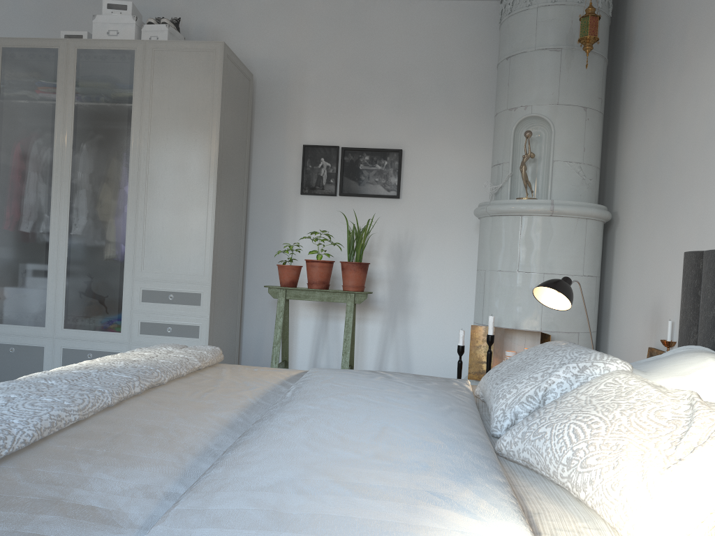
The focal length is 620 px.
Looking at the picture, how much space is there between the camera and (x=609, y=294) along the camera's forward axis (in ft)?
11.9

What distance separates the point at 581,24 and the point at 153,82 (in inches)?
94.5

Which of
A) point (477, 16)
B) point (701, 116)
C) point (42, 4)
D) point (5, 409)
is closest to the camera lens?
point (5, 409)

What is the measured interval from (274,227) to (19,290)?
3.69 m

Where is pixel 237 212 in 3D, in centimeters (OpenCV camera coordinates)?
(-78, -44, 403)

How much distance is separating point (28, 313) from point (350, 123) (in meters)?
4.01

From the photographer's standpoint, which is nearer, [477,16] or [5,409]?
[5,409]

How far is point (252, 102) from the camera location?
431 cm

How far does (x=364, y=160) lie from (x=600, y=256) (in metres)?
1.65

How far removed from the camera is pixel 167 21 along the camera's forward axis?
3.79m

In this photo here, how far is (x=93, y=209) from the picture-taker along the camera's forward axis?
612 cm

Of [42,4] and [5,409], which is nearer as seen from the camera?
[5,409]

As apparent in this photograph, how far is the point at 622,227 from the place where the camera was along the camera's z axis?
11.4ft

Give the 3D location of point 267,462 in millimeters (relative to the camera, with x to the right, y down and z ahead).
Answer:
(-154, 311, 1053)

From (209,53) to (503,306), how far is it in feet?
7.30

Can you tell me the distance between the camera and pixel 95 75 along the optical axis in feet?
21.3

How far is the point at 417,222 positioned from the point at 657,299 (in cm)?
171

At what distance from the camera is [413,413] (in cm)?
136

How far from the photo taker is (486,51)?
13.6 ft

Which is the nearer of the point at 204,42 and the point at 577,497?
the point at 577,497

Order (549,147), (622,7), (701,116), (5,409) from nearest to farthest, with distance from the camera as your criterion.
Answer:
(5,409), (701,116), (549,147), (622,7)

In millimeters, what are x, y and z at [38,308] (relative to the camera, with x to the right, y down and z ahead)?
(-3153, 285, 6125)

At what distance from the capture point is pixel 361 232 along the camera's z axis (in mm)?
3727
